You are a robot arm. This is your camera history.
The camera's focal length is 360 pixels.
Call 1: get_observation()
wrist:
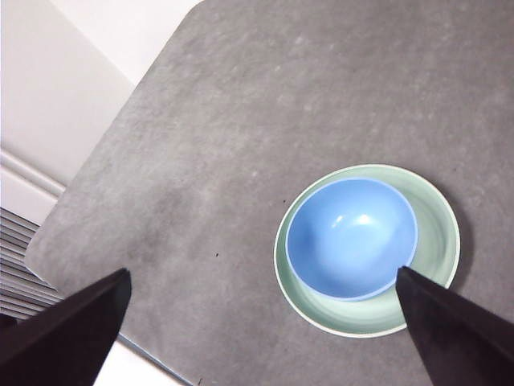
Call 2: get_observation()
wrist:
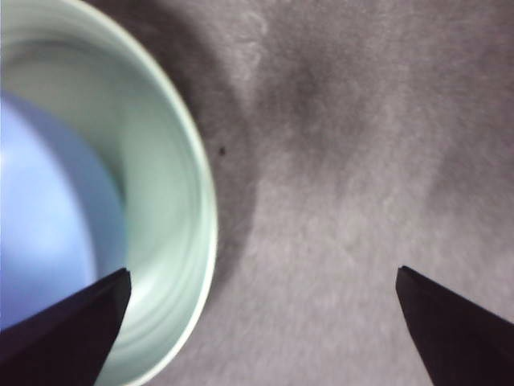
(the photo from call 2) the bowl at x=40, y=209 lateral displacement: Left 4.5 inches
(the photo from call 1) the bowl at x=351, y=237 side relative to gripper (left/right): Right
